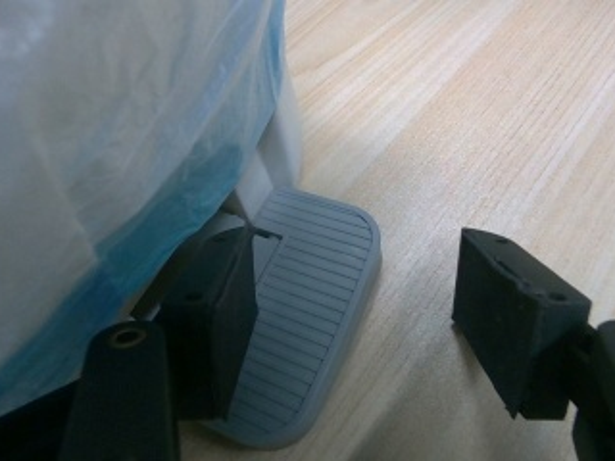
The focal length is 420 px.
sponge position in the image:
No sponge visible
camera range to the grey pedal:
10.8 centimeters
